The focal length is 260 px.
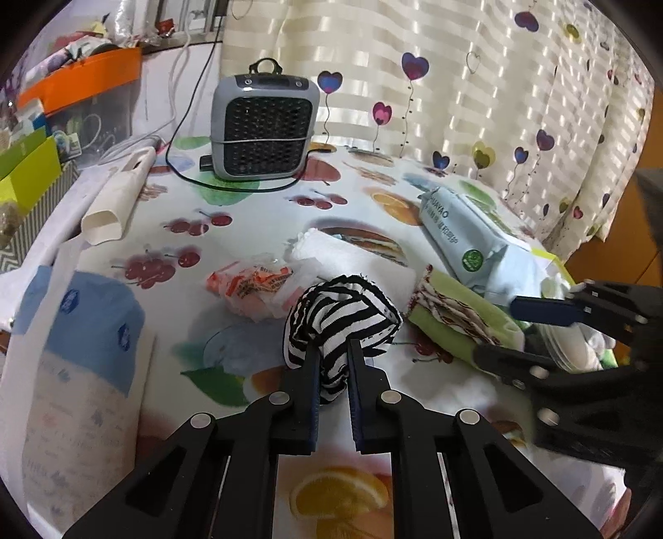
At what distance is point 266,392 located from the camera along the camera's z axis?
0.458 ft

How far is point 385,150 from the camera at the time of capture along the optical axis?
495 millimetres

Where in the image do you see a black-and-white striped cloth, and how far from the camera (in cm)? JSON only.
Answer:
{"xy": [340, 319], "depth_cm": 12.7}

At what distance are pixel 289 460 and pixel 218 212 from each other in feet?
0.75

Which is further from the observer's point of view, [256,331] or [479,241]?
[479,241]

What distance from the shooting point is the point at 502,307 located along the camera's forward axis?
0.20 meters

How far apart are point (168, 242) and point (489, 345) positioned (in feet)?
0.85

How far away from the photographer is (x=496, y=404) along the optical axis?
6.27 inches

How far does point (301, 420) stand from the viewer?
7.2cm

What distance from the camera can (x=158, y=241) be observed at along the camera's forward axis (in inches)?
7.64

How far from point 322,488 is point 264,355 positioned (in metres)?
0.09

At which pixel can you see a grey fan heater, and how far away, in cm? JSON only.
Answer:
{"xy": [261, 125], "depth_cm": 22.8}

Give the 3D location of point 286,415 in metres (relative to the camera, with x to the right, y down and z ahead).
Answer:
(-0.014, 0.043, 0.073)

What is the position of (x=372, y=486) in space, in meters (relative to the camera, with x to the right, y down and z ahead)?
(0.024, 0.118, 0.111)

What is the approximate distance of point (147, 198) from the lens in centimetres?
23.1

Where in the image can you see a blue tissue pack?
(75, 332)

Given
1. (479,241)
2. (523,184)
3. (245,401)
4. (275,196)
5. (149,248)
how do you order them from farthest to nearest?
1. (523,184)
2. (275,196)
3. (479,241)
4. (149,248)
5. (245,401)

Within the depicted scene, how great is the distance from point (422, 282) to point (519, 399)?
0.479 feet

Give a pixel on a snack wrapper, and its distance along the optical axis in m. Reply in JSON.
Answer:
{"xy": [253, 286], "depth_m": 0.146}

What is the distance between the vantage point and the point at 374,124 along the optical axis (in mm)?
439
